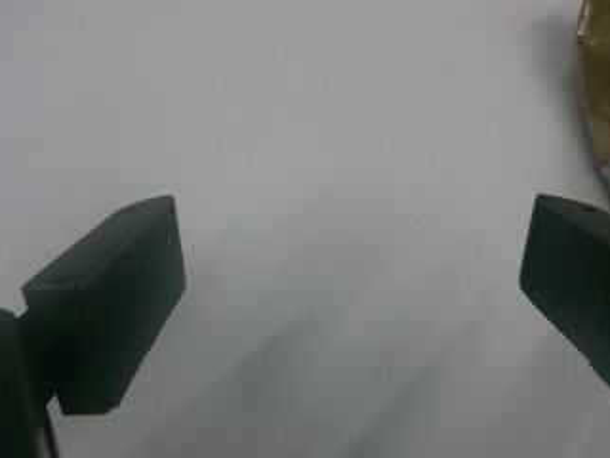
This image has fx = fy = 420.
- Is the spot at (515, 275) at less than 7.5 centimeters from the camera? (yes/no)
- No.
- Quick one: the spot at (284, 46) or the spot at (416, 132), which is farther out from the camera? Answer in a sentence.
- The spot at (284, 46) is the more distant one.
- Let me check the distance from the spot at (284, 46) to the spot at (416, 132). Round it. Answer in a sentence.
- I'd say 9 centimeters.
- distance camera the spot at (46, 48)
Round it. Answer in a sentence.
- Its depth is about 22 centimeters.
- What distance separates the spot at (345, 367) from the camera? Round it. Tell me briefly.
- Depth: 12 centimeters.
